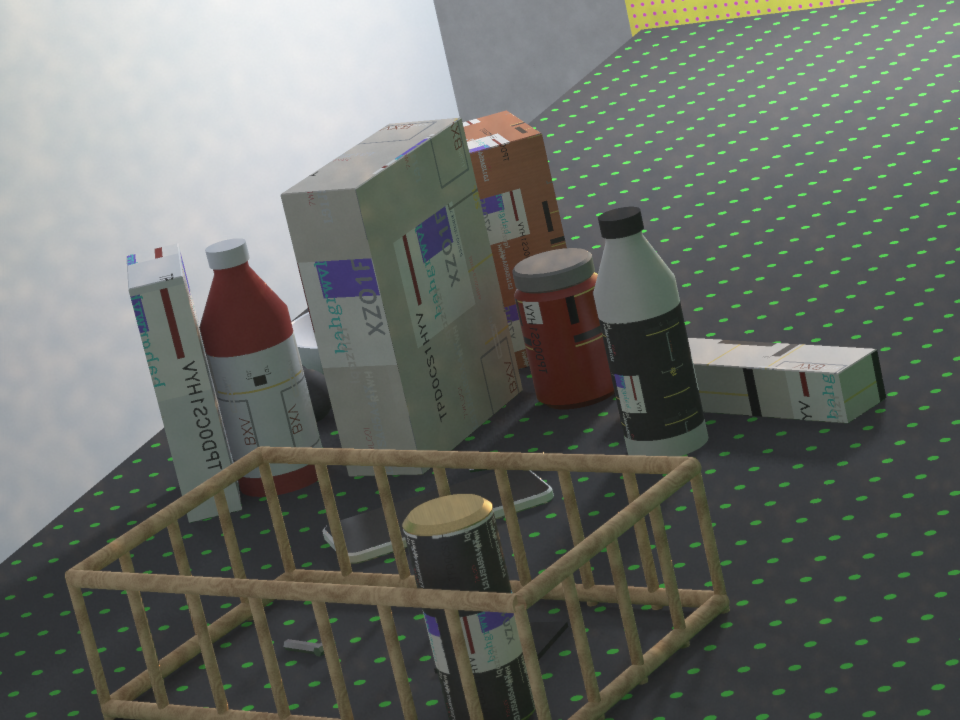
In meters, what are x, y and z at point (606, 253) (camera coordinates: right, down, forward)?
(0.087, -0.073, 2.282)

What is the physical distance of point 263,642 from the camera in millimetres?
1971

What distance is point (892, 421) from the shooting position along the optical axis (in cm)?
227.9

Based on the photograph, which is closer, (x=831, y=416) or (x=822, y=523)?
(x=822, y=523)

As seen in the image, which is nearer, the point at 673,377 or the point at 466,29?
the point at 673,377

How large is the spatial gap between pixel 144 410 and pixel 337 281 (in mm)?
760

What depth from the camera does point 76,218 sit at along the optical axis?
2994mm

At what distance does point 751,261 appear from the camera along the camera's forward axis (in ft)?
8.874

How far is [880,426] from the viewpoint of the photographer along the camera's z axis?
2275mm

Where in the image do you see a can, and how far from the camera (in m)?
(475, 564), 1.895 m

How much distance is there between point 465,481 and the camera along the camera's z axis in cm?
232.7

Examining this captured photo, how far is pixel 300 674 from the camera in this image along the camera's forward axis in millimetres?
2079

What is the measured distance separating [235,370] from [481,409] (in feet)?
0.639

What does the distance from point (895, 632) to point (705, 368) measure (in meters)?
0.455

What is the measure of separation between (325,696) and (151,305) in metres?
0.417

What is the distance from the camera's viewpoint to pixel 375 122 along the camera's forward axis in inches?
139.99

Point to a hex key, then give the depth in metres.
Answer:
(304, 647), 2.108 metres

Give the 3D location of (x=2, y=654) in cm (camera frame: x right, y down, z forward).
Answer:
(-32.0, 19.8, 222.5)

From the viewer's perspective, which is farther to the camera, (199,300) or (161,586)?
(199,300)
